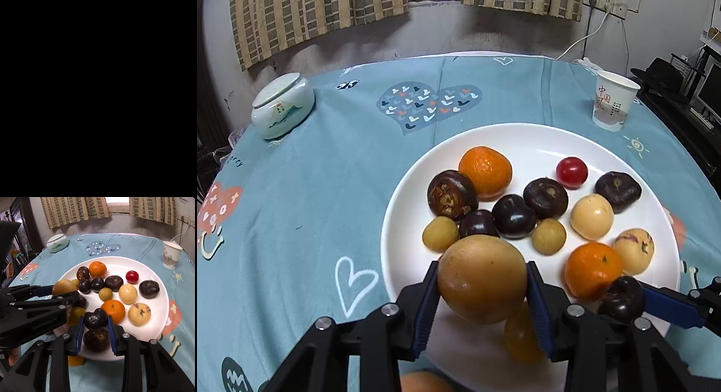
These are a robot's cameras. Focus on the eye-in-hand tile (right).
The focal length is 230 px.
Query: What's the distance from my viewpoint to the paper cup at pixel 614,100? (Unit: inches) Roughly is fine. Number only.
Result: 11
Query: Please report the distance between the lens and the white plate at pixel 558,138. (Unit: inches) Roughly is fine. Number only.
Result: 9
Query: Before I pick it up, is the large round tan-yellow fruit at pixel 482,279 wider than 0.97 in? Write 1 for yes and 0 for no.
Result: 1
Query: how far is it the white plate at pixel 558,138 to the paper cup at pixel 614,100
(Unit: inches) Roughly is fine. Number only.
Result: 5
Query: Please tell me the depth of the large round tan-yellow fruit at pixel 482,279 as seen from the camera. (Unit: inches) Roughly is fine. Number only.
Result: 4
